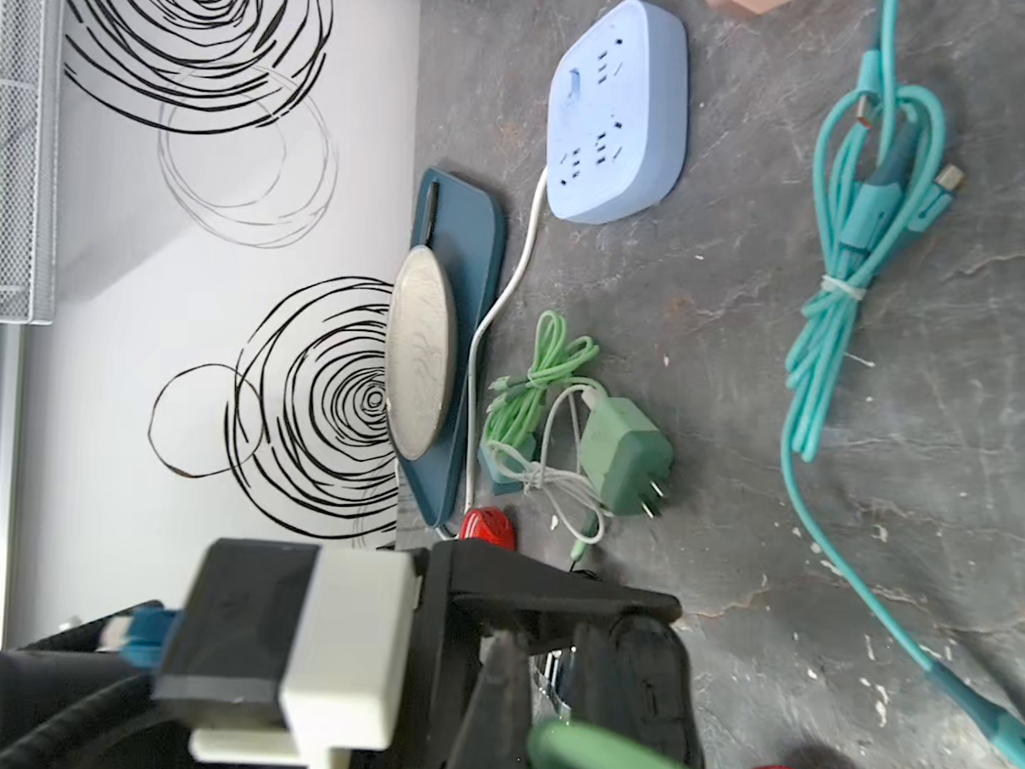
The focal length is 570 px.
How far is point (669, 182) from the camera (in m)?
0.29
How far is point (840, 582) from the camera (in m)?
0.21
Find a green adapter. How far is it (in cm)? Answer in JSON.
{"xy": [627, 455], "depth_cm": 28.4}
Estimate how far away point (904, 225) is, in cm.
18.8
